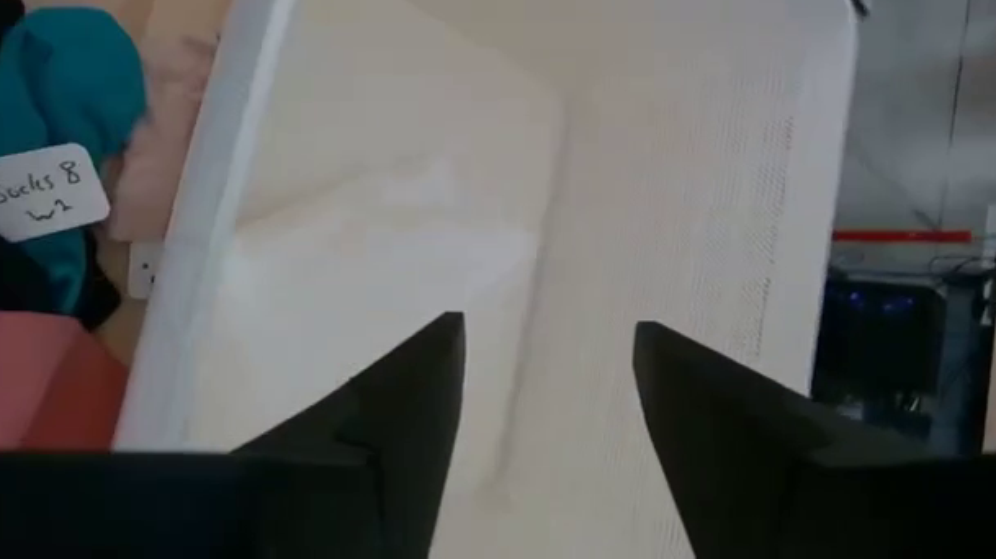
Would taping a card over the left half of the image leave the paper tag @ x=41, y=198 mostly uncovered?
no
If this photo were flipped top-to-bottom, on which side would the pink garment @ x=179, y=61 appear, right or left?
left
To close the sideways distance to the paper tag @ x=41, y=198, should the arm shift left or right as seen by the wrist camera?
left
